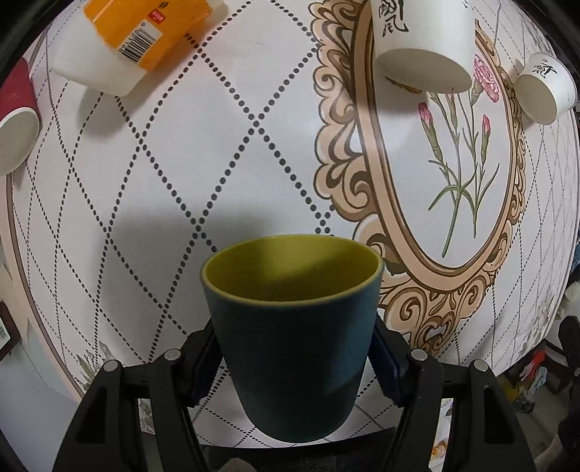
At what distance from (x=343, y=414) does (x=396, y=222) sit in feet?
0.37

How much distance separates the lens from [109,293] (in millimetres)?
132

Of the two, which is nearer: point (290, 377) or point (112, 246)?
point (290, 377)

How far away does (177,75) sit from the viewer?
10.2cm

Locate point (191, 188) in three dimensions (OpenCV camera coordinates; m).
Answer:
(-0.056, -0.027, 0.120)

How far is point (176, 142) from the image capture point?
11.3 cm

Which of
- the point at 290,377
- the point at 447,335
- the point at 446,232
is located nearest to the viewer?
the point at 290,377

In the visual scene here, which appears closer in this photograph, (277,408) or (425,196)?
(277,408)

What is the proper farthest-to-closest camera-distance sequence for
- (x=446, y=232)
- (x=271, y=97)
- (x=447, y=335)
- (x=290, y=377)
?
(x=447, y=335) → (x=446, y=232) → (x=271, y=97) → (x=290, y=377)

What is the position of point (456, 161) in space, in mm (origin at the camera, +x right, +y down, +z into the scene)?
(116, -54, 123)

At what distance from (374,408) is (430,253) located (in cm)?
17.3

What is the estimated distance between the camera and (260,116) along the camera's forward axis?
11.3 cm

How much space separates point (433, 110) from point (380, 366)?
0.506 feet

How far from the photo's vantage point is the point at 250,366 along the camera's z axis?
0.07 m

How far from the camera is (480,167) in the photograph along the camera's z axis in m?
0.12

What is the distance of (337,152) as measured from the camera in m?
0.12

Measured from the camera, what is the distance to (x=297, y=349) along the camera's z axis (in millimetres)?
60

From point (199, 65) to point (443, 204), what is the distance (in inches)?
7.08

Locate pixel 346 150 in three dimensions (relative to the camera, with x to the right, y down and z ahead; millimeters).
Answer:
(32, -48, 120)

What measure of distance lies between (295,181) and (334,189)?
22 millimetres

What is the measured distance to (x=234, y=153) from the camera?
0.12m

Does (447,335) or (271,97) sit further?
(447,335)

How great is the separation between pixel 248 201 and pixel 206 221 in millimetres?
27
